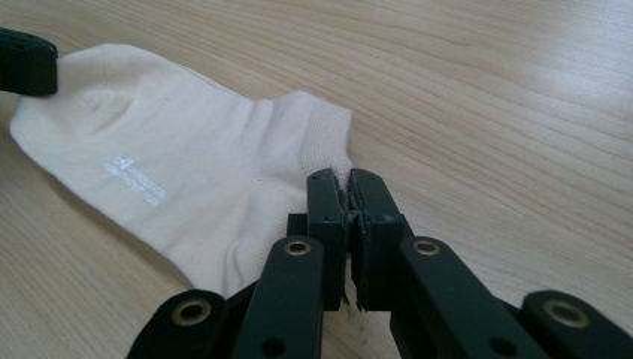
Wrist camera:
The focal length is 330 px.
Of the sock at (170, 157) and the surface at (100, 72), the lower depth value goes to the sock at (170, 157).
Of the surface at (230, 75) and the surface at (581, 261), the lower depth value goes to the surface at (581, 261).
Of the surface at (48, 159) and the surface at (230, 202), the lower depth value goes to the surface at (230, 202).
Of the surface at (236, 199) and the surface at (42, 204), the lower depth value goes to the surface at (236, 199).
